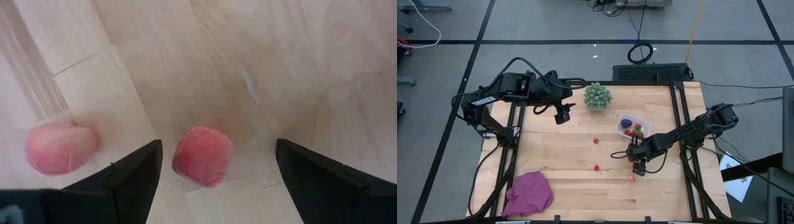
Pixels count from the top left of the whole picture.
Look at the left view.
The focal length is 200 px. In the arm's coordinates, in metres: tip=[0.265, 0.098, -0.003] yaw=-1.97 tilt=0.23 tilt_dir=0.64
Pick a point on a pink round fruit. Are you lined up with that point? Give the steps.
Pink round fruit: at (202, 156)
Where the gripper would land: (218, 147)
Gap right in the picture ≈ -0.006 m
Gap up in the picture ≈ 0.000 m
Picture right, in the arm's axes = (cos(yaw), sin(yaw)) = (cos(-1.97), sin(-1.97)) = (-0.389, -0.921)
Picture up, in the arm's axes = (-sin(yaw), cos(yaw)) = (0.921, -0.389)
Move = gap right · picture right + gap up · picture up = -0.006 · (-0.389, -0.921) + 0.000 · (0.921, -0.389) = (0.002, 0.006) m
Goal = tip + move = (0.265, 0.098) + (0.002, 0.006) = (0.267, 0.104) m
Distance to move = √(0.002² + 0.006²) = 0.006 m
Lined up (within 0.02 m)? 0.006 < 0.02, so yes
